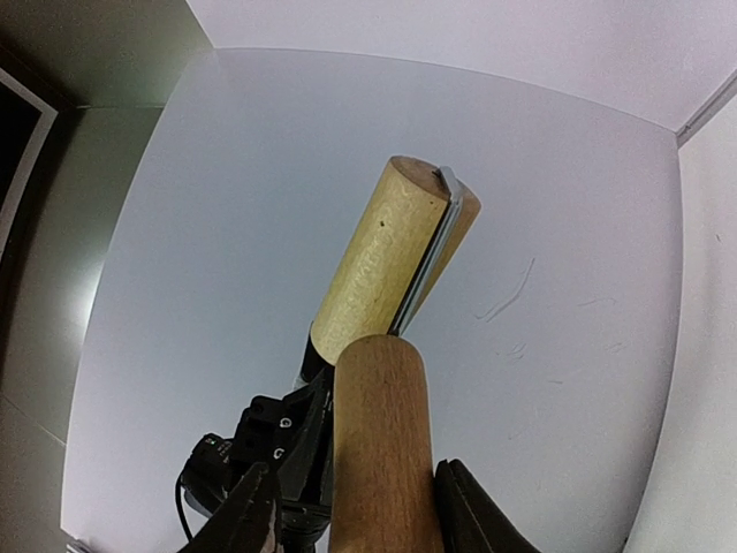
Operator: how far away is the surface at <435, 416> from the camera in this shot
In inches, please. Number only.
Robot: 20.1
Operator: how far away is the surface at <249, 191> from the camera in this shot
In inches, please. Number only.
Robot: 24.0
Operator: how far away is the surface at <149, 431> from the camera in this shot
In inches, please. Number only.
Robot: 21.6
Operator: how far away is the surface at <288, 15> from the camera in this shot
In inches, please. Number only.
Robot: 23.0
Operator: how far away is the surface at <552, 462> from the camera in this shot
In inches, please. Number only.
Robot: 18.6
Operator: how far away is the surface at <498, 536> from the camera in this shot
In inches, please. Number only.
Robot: 2.4
